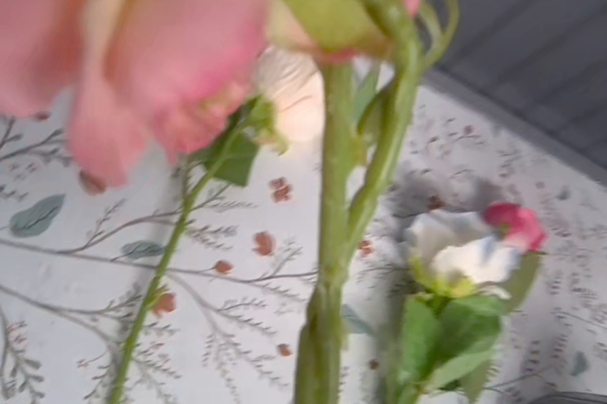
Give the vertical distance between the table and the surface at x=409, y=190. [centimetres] 0.0
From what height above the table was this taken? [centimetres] 27.4
